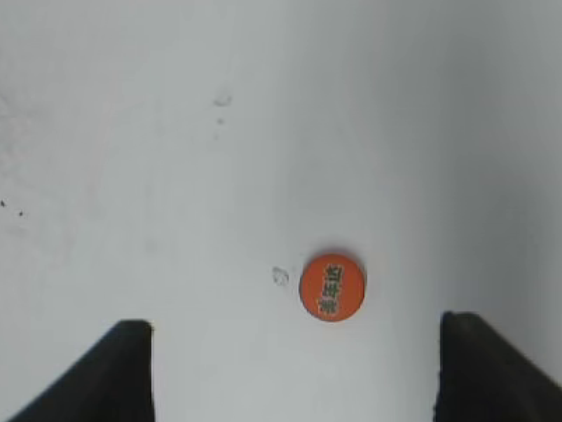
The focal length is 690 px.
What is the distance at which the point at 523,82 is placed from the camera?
29.5 centimetres

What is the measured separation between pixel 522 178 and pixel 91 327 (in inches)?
7.97

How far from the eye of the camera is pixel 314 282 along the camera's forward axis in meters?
0.29

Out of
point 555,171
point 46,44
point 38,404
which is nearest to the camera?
point 38,404

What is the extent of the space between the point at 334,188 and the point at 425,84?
0.197ft

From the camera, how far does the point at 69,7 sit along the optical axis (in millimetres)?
317

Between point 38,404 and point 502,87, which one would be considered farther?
point 502,87

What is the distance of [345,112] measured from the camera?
0.996 ft

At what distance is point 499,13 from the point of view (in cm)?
29.7

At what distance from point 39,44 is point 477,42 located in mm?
195

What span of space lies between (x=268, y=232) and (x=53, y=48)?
0.420ft

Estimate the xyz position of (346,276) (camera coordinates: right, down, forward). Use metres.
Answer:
(0.028, 0.028, 0.292)

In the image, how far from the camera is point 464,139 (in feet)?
0.98

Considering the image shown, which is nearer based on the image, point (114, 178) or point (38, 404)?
point (38, 404)

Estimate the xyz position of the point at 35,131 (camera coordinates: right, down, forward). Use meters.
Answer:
(-0.111, -0.036, 0.319)

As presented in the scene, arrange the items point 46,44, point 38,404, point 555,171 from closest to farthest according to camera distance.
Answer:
point 38,404
point 555,171
point 46,44

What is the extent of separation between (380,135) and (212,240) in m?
0.09

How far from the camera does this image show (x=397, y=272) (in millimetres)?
301

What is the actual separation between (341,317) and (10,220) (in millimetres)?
157

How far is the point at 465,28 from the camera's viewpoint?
29.8 cm

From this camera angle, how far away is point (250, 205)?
0.31 meters

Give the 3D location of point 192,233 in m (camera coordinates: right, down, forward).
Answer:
(-0.040, 0.010, 0.310)
